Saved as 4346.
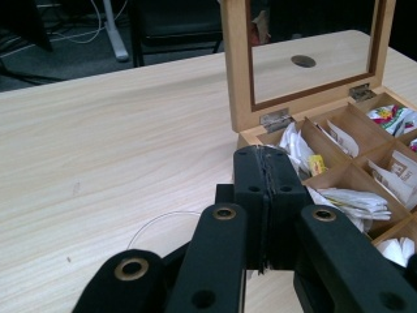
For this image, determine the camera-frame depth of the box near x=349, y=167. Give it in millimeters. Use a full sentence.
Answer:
In camera coordinates, the box near x=349, y=167 has a depth of 265 millimetres.
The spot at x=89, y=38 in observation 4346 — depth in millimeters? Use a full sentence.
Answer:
The range from the camera to the spot at x=89, y=38 in observation 4346 is 1980 millimetres.
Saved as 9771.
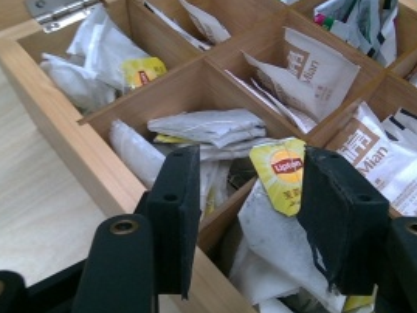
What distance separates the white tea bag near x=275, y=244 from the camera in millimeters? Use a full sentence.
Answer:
The camera's distance to the white tea bag near x=275, y=244 comes out to 123 millimetres.
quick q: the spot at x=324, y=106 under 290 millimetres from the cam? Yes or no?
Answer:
yes
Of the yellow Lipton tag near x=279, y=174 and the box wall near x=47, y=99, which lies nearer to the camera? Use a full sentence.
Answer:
Out of the yellow Lipton tag near x=279, y=174 and the box wall near x=47, y=99, closest to the camera is the yellow Lipton tag.
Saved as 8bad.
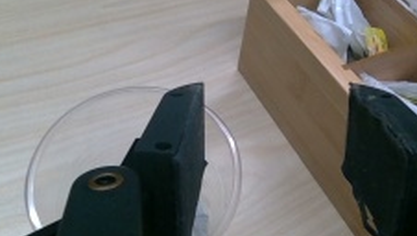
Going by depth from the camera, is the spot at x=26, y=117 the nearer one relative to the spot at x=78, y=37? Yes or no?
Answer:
yes
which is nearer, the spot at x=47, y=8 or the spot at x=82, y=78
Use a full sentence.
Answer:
Comparing how far the spot at x=47, y=8 and the spot at x=82, y=78 are from the camera, the nearer is the spot at x=82, y=78.
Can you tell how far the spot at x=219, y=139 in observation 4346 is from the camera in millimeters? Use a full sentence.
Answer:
The depth at the spot at x=219, y=139 in observation 4346 is 385 millimetres.
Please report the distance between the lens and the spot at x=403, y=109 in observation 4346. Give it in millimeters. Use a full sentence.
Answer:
From where the picture was taken, the spot at x=403, y=109 in observation 4346 is about 331 millimetres away.
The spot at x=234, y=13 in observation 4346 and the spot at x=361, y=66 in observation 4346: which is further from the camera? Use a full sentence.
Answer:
Of the pair the spot at x=234, y=13 in observation 4346 and the spot at x=361, y=66 in observation 4346, the one farther out is the spot at x=361, y=66 in observation 4346.
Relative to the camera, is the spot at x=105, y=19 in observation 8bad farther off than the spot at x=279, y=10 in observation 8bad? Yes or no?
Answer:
yes
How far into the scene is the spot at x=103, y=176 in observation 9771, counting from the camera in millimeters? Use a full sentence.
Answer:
In camera coordinates, the spot at x=103, y=176 in observation 9771 has a depth of 136 millimetres.
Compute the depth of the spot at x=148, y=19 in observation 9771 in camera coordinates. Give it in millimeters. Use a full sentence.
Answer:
The distance between the lens and the spot at x=148, y=19 in observation 9771 is 199 millimetres.
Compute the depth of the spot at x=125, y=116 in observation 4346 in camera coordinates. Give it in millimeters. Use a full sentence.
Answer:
Measured from the camera, the spot at x=125, y=116 in observation 4346 is 414 millimetres away.
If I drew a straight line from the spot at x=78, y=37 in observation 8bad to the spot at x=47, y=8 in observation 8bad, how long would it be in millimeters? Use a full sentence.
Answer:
The straight-line distance between the spot at x=78, y=37 in observation 8bad and the spot at x=47, y=8 in observation 8bad is 46 millimetres.
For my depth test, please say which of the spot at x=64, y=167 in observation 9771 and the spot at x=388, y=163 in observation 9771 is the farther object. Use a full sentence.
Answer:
Seen from the camera, of the spot at x=64, y=167 in observation 9771 and the spot at x=388, y=163 in observation 9771 the further one is the spot at x=64, y=167 in observation 9771.
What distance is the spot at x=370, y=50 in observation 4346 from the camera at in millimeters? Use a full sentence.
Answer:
The image puts the spot at x=370, y=50 in observation 4346 at a depth of 338 millimetres.
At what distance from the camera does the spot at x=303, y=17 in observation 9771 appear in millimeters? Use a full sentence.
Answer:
Seen from the camera, the spot at x=303, y=17 in observation 9771 lies at a depth of 197 millimetres.
